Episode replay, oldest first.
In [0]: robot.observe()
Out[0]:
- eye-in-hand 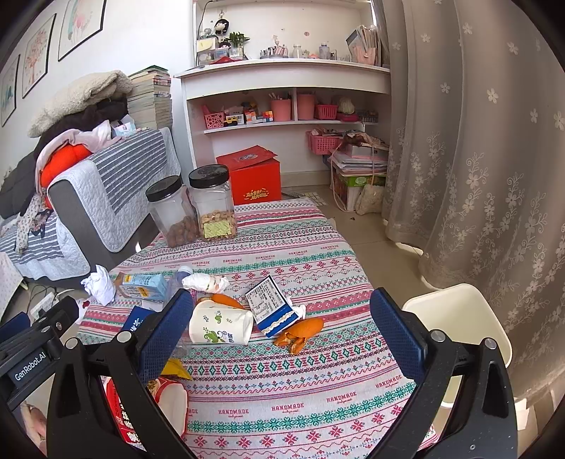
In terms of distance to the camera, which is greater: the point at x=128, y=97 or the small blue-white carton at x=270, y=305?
The point at x=128, y=97.
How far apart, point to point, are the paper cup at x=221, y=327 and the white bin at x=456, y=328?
Approx. 49.7 centimetres.
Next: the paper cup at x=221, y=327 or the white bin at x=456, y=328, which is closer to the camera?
The paper cup.
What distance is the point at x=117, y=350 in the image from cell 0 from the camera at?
Approx. 5.1 centimetres.
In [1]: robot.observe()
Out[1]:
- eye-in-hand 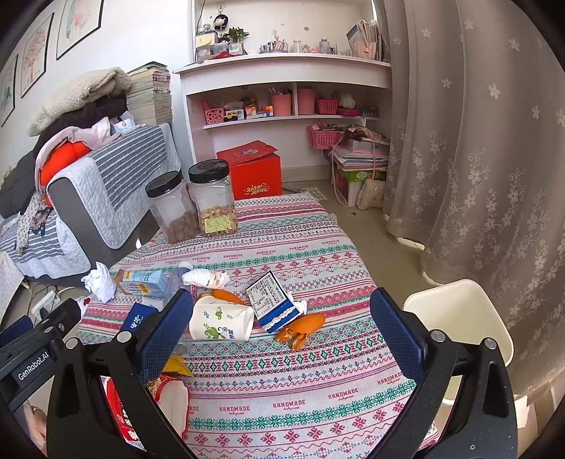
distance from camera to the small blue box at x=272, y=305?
Approx. 30.0 centimetres.
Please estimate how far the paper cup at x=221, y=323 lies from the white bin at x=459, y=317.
Approx. 49.1 centimetres.
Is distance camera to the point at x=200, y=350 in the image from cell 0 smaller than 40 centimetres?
Yep.
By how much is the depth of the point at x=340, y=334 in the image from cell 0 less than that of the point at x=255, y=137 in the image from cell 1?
88.3 centimetres.
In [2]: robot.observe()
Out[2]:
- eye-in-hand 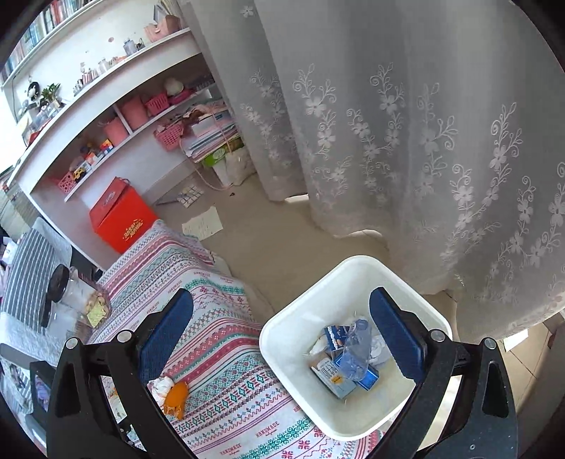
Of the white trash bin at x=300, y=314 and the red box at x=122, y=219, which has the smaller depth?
The white trash bin.
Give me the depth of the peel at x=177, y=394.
Approx. 23.0 centimetres.
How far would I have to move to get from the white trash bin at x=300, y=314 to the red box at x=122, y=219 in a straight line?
Approx. 81.7 centimetres.
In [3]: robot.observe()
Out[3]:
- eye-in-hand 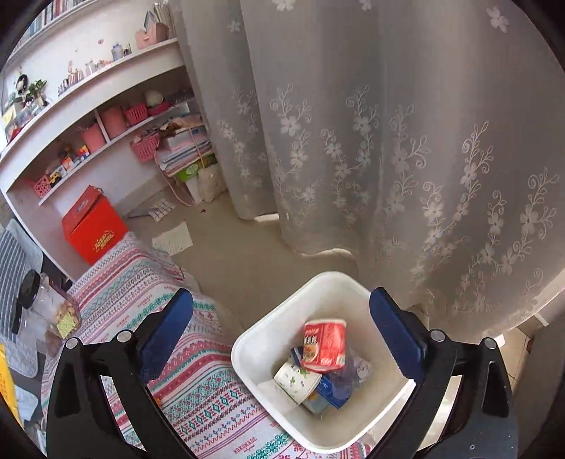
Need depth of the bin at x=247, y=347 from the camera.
Approx. 28.1 centimetres.
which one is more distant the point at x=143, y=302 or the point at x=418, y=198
The point at x=143, y=302.
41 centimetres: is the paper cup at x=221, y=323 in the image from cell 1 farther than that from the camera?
Nope.
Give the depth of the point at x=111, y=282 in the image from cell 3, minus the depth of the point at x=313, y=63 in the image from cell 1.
-28.2 centimetres.
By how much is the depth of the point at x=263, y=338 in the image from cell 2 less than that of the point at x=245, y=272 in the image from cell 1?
12.8 centimetres.
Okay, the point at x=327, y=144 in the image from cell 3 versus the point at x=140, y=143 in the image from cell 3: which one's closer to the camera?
The point at x=327, y=144 in the image from cell 3.
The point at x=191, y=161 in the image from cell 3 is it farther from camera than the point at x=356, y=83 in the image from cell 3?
Yep.
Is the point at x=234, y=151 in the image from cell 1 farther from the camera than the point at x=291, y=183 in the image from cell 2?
Yep.
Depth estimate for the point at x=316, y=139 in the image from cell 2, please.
Approx. 39.8 centimetres.
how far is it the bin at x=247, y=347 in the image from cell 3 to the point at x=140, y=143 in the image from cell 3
Approx. 99.2 centimetres.
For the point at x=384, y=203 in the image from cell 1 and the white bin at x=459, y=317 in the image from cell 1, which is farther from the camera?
The point at x=384, y=203 in the image from cell 1.
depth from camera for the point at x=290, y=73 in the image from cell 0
Approx. 68.0 centimetres.
